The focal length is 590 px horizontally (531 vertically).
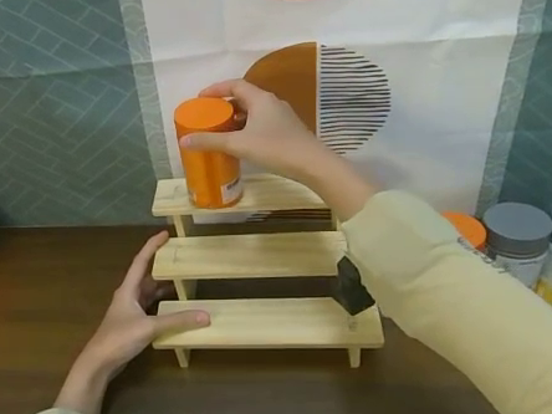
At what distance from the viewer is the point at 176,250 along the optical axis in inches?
22.13

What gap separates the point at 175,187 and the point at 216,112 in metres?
0.127

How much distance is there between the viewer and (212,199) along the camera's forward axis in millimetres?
533

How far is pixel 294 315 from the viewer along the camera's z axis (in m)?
0.538

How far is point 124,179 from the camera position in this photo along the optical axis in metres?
0.646

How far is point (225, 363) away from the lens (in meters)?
0.553

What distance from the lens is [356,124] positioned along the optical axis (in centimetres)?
62.7

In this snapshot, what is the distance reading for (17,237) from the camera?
2.367ft

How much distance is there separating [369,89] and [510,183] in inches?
7.72

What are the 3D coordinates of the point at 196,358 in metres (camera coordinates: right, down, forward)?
(-0.076, 0.159, 0.558)

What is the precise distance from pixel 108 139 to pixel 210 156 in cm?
16.3

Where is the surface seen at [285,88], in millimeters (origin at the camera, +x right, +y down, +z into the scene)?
(9, -132, 593)

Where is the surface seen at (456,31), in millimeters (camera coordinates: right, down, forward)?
(159, -175, 552)

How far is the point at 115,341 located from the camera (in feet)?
1.641

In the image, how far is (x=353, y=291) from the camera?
42.0 cm

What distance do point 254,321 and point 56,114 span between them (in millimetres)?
300
